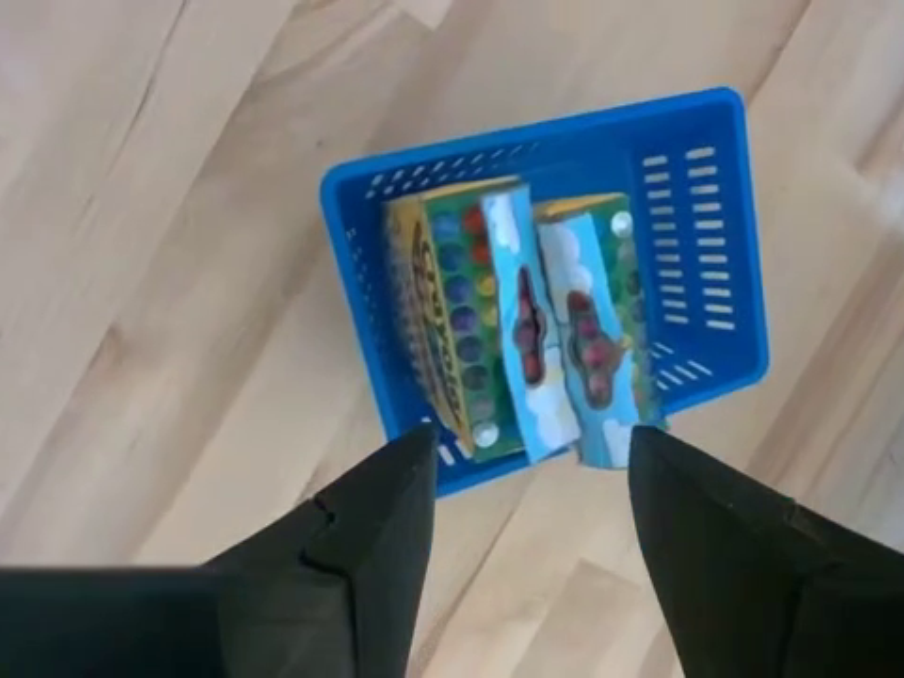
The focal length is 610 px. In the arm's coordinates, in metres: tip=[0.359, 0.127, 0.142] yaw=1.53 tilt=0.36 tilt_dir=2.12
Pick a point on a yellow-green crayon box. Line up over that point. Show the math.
Yellow-green crayon box: at (443, 274)
Spot straight below the gripper: (463, 380)
Error right in the image ≈ -0.005 m
Error up in the image ≈ 0.028 m
Image right, in the arm's axes = (cos(yaw), sin(yaw)) = (cos(1.53), sin(1.53)) = (0.041, 0.999)
Image up, in the arm's axes = (-sin(yaw), cos(yaw)) = (-0.999, 0.041)
Move = error right · image right + error up · image up = -0.005 · (0.041, 0.999) + 0.028 · (-0.999, 0.041) = (-0.028, -0.004) m
Target = tip + move = (0.359, 0.127) + (-0.028, -0.004) = (0.331, 0.123) m
Distance to move = √((-0.028)² + (-0.004)²) = 0.028 m
Lined up to begin with (within 0.02 m)? 0.028 ≥ 0.02, so no
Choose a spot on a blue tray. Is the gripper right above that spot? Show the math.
Blue tray: at (656, 149)
Spot straight below the gripper: (463, 380)
Error right in the image ≈ 0.105 m
Error up in the image ≈ 0.074 m
Image right, in the arm's axes = (cos(yaw), sin(yaw)) = (cos(1.53), sin(1.53)) = (0.041, 0.999)
Image up, in the arm's axes = (-sin(yaw), cos(yaw)) = (-0.999, 0.041)
Move = error right · image right + error up · image up = 0.105 · (0.041, 0.999) + 0.074 · (-0.999, 0.041) = (-0.070, 0.108) m
Target = tip + move = (0.359, 0.127) + (-0.070, 0.108) = (0.289, 0.235) m
Distance to move = √((-0.070)² + 0.108²) = 0.129 m
Lined up (within 0.02 m)? 0.129 ≥ 0.02, so no
